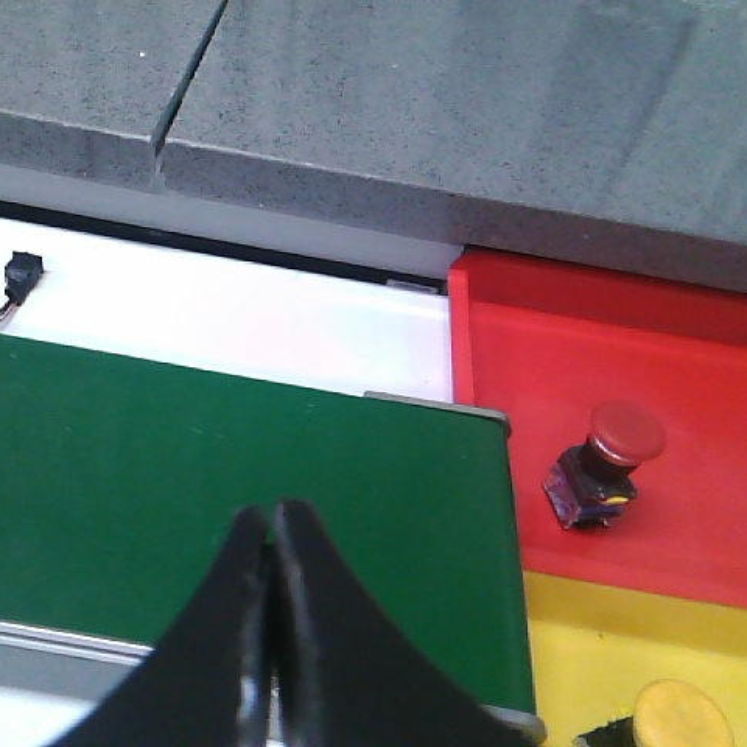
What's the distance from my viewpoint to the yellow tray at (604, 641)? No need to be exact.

16 inches

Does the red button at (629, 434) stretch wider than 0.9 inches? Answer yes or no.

Yes

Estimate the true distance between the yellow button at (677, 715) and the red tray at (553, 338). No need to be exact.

12 inches

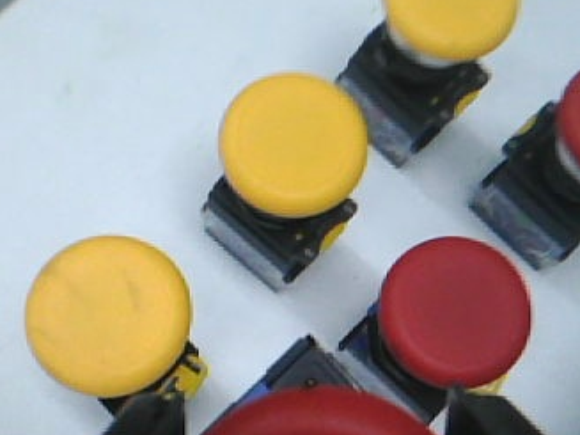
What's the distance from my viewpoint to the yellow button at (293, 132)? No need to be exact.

9 inches

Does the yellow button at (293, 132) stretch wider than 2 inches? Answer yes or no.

No

